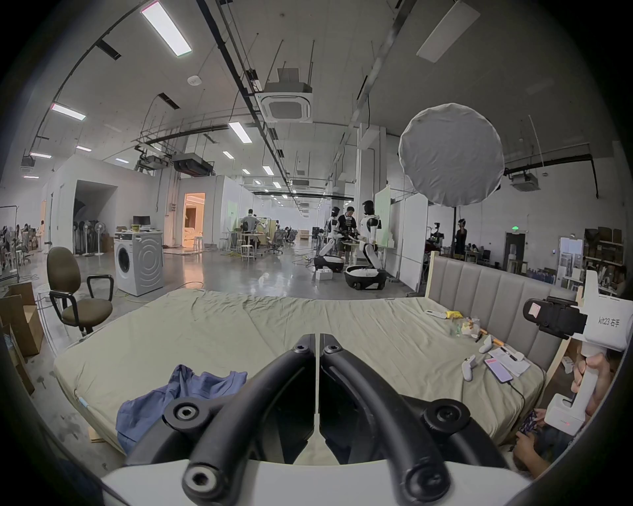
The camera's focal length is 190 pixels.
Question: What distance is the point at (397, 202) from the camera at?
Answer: 402 cm

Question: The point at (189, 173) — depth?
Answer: 573 cm

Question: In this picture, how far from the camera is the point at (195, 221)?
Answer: 645 cm

